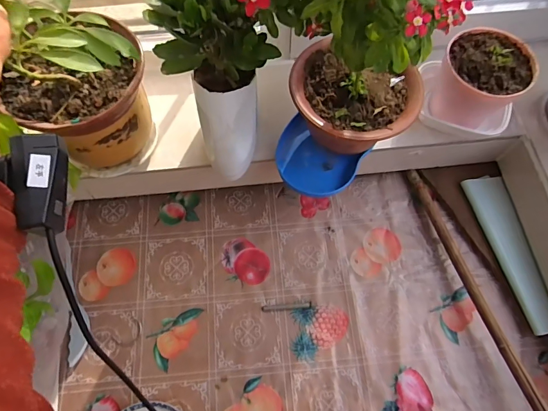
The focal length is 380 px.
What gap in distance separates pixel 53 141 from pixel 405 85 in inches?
18.68

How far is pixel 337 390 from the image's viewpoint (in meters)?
0.612

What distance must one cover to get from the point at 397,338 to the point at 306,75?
18.13 inches

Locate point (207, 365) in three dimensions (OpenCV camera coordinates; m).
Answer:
(-0.111, 0.267, 0.626)

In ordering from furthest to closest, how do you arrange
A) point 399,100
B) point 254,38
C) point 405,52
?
1. point 399,100
2. point 254,38
3. point 405,52

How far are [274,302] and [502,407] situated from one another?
15.86 inches

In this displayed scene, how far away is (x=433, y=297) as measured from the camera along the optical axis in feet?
2.201

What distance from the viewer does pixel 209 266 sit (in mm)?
693

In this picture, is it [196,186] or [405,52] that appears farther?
[196,186]

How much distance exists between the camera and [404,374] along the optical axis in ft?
2.036

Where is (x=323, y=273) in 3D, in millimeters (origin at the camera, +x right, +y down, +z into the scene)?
(91, 124, 689)

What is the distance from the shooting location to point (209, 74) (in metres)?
0.526

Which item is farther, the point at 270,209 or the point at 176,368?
the point at 270,209

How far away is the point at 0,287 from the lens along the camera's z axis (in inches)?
8.79

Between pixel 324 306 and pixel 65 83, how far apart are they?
20.59 inches

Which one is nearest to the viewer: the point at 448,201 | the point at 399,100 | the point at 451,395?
the point at 399,100

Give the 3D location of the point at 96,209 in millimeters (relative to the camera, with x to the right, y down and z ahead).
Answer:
(-349, 7, 738)

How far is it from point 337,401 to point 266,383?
0.387 feet

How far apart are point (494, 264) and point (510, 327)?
0.109 meters

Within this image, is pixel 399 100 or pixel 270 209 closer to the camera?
pixel 399 100

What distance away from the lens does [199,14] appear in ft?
1.331

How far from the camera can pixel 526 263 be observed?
669 mm

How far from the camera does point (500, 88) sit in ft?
1.878
